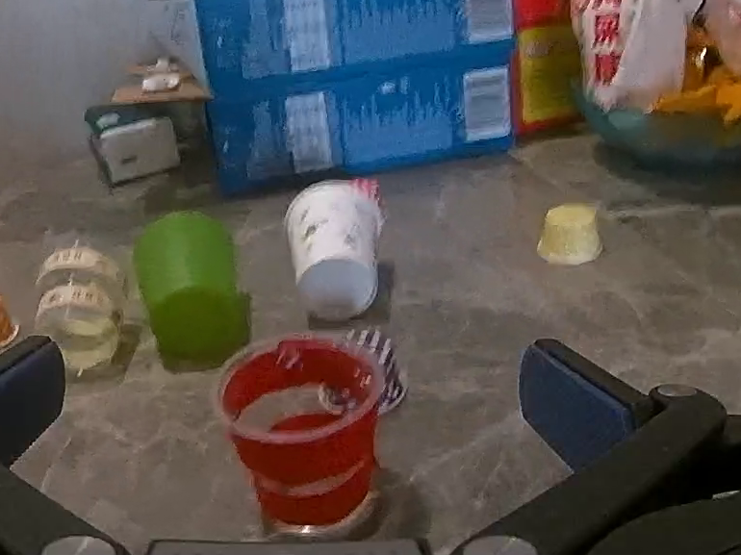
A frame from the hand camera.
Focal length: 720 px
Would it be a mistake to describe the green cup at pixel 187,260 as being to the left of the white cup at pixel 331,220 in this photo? No
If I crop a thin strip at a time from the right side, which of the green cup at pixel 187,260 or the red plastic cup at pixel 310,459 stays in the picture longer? The green cup
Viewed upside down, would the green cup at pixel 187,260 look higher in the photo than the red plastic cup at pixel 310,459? No
